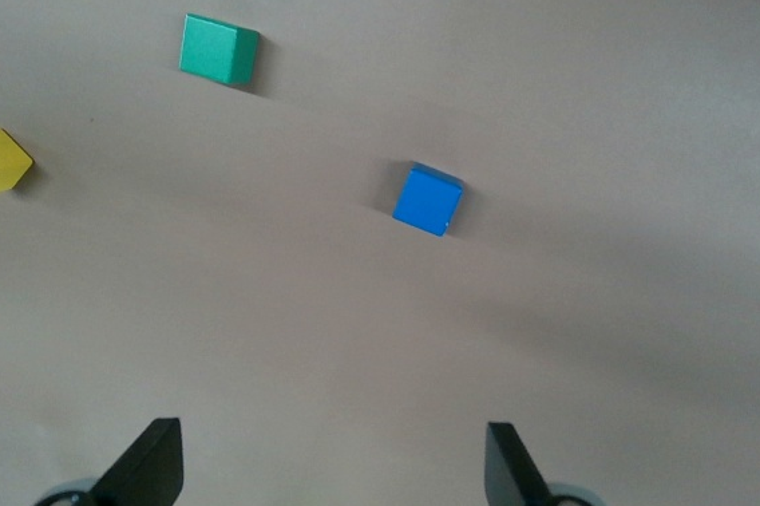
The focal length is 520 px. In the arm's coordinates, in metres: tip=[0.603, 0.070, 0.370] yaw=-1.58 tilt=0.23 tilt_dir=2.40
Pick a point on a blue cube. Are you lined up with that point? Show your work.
Blue cube: pixel (424, 202)
Spot straight below the gripper: (413, 211)
Offset right in the picture ≈ 0.011 m
Offset up in the picture ≈ 0.008 m
Picture right, in the arm's axes = (cos(yaw), sin(yaw)) = (cos(-1.58), sin(-1.58)) = (-0.009, -1.000)
Picture up, in the arm's axes = (-sin(yaw), cos(yaw)) = (1.000, -0.009)
Move = offset right × picture right + offset up × picture up = 0.011 × (-0.009, -1.000) + 0.008 × (1.000, -0.009) = (0.008, -0.011) m
New position = tip + move = (0.603, 0.070) + (0.008, -0.011) = (0.611, 0.059) m
Length of the move = √(0.008² + (-0.011)²) = 0.014 m
Lined up (within 0.02 m)? 0.014 < 0.02, so yes
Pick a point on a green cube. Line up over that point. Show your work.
Green cube: pixel (220, 50)
Spot straight below the gripper: (413, 211)
Offset right in the picture ≈ -0.167 m
Offset up in the picture ≈ 0.142 m
Picture right, in the arm's axes = (cos(yaw), sin(yaw)) = (cos(-1.58), sin(-1.58)) = (-0.009, -1.000)
Picture up, in the arm's axes = (-sin(yaw), cos(yaw)) = (1.000, -0.009)
Move = offset right × picture right + offset up × picture up = -0.167 × (-0.009, -1.000) + 0.142 × (1.000, -0.009) = (0.144, 0.166) m
New position = tip + move = (0.603, 0.070) + (0.144, 0.166) = (0.747, 0.236) m
Length of the move = √(0.144² + 0.166²) = 0.220 m
Lined up before the move (within 0.02 m)? 0.220 ≥ 0.02, so no
